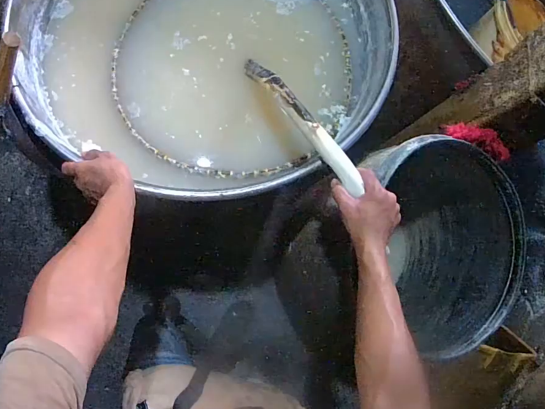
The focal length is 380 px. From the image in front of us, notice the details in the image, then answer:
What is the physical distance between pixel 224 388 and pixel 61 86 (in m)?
0.686

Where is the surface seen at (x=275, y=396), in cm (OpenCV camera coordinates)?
(1.9, 32.7, 58.7)

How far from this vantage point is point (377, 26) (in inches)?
28.50

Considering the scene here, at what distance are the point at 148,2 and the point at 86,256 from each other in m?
0.666

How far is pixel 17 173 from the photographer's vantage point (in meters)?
1.188

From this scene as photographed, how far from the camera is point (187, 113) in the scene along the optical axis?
0.739 meters

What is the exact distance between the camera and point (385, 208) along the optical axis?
1.720ft

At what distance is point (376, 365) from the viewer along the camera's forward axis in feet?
1.317

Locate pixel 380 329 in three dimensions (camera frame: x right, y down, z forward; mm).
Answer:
(134, 152, 430)

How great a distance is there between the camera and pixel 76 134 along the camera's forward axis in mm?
697

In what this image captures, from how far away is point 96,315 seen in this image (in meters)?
0.294

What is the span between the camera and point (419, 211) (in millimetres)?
1224

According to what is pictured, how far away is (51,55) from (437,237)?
1.183 metres

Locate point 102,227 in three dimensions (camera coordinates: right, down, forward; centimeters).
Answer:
(-18.9, 2.9, 39.6)

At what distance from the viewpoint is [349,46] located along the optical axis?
0.811 m
